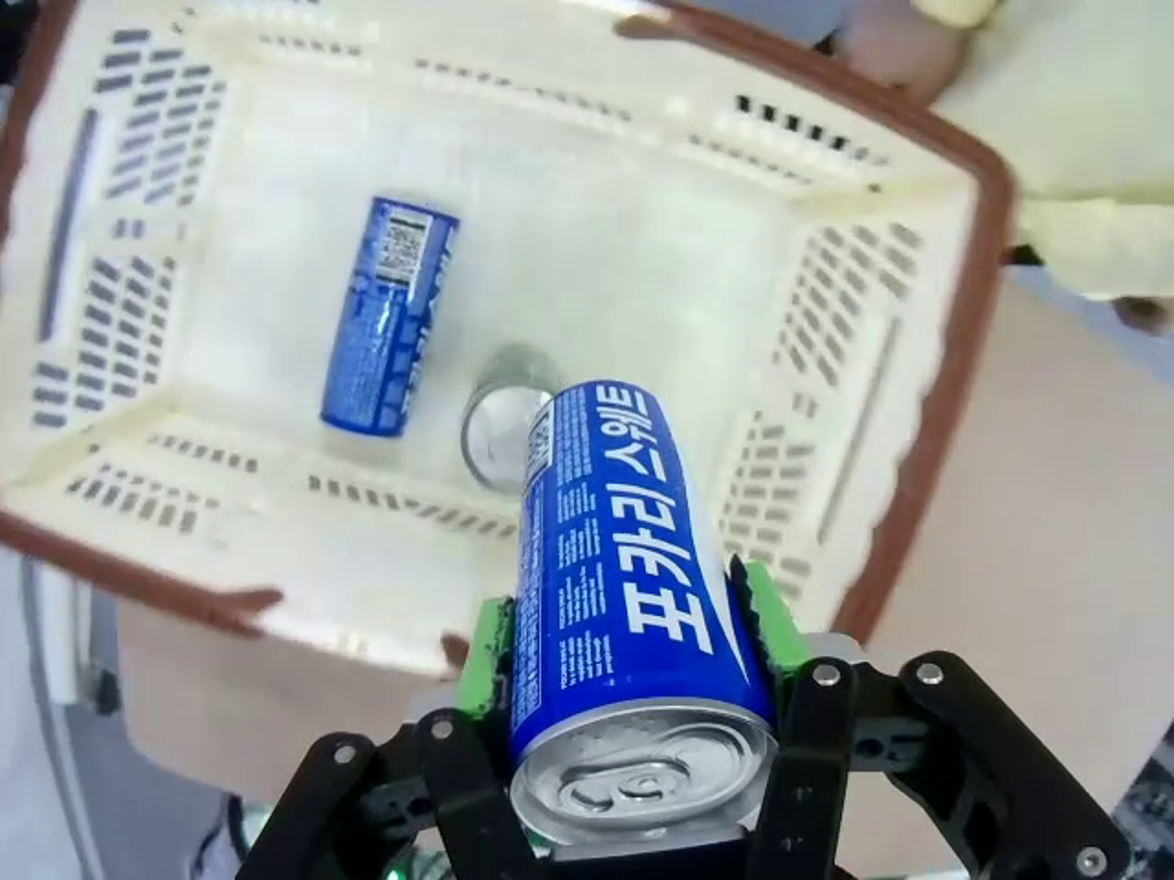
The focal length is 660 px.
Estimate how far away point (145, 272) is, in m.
0.297
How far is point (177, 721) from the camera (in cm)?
44.6
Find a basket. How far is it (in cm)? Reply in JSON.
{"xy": [707, 219], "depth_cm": 38.4}
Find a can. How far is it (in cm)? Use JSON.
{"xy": [642, 710], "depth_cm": 9.7}
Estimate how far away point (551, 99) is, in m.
0.319
